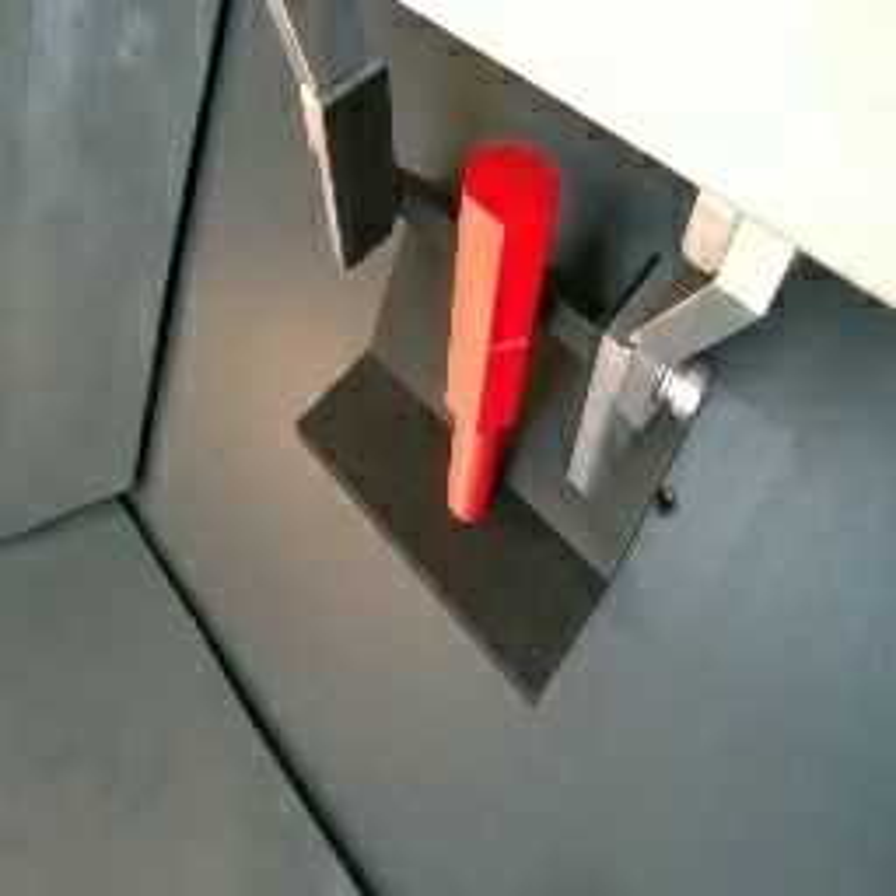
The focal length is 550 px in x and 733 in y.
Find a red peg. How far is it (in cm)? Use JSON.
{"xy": [512, 197], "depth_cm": 11.3}
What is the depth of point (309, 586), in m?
0.277
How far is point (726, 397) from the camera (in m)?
0.164
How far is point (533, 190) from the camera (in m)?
0.114
